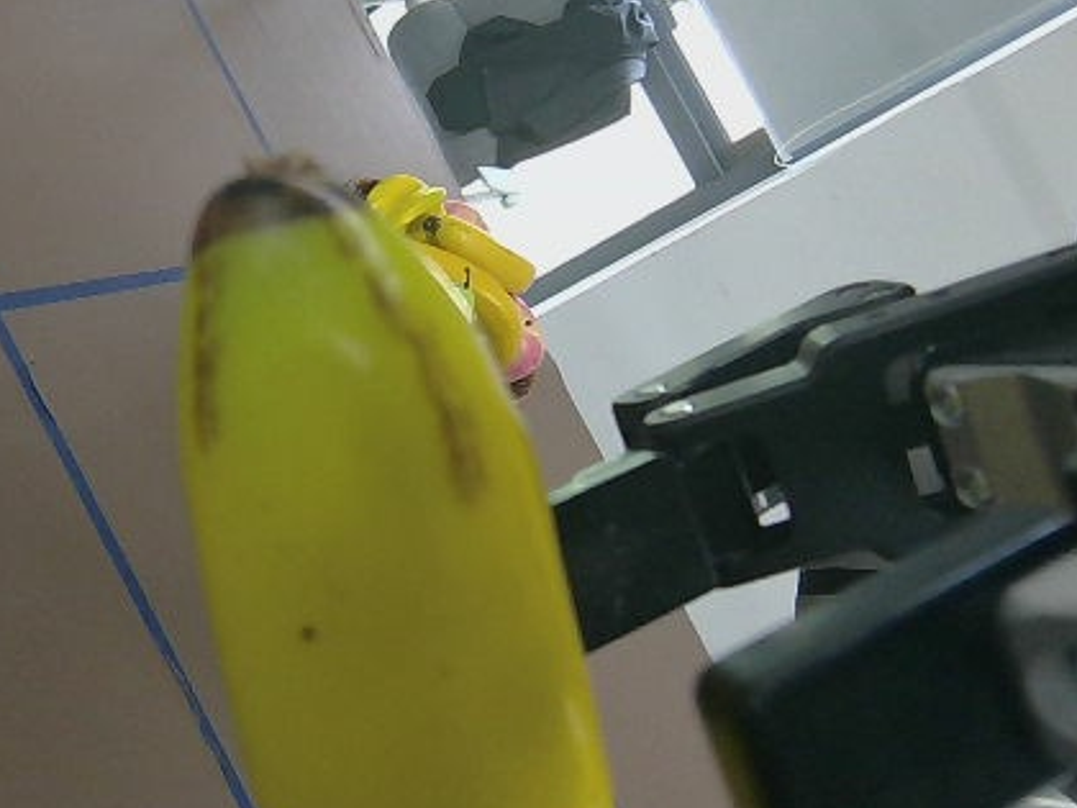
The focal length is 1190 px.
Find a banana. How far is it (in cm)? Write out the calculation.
Pixel: (411, 693)
Opposite edges: (215, 636), (557, 554)
Apparent span = sqrt((557 - 215)**2 + (636 - 554)**2) = 352 px
Actual span ~ 3.3 cm
Distance = focal length * actual span / apparent span = 1190 * 3.3 / 352 = 11.2 cm
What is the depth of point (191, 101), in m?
0.942
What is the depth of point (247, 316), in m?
0.109
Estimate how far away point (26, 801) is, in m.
0.532
